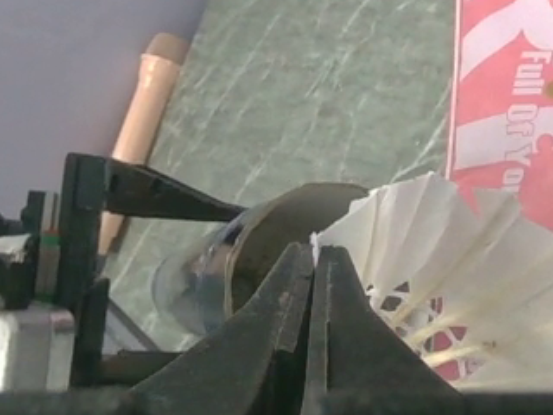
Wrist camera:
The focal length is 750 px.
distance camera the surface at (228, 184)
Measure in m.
about 0.661 meters

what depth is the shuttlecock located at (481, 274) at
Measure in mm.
about 172 millimeters

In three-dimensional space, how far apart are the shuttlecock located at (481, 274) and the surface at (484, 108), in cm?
about 28.6 centimeters

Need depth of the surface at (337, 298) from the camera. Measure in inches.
about 4.3 inches

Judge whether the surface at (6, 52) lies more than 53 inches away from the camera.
no

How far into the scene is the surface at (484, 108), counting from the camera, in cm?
about 43.7 centimeters

